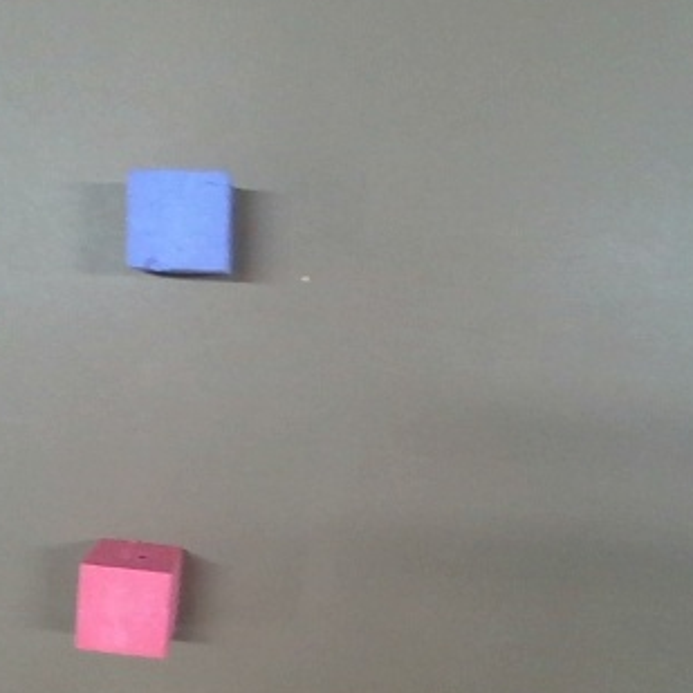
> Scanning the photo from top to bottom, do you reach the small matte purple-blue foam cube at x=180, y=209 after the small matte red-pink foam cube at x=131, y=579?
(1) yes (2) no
2
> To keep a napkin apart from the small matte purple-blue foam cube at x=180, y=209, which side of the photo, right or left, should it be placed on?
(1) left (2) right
2
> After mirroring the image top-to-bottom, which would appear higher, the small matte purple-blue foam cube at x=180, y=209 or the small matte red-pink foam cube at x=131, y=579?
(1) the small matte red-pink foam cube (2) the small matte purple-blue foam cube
1
